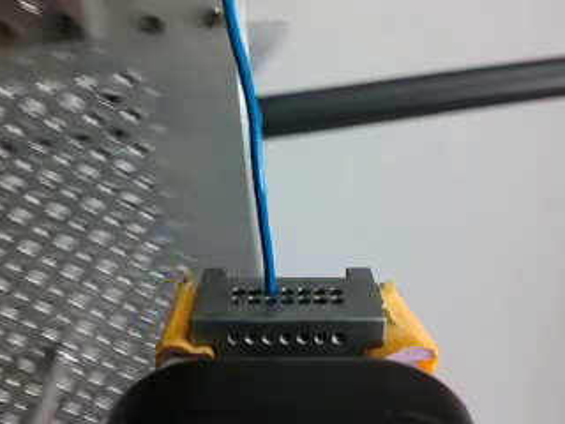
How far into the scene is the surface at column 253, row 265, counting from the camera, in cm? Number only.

34

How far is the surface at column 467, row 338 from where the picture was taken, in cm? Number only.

44

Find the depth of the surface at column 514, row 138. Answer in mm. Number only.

382

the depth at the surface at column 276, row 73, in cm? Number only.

33

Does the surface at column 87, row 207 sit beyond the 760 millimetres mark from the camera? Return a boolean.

False

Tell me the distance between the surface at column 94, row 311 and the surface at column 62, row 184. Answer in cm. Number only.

8

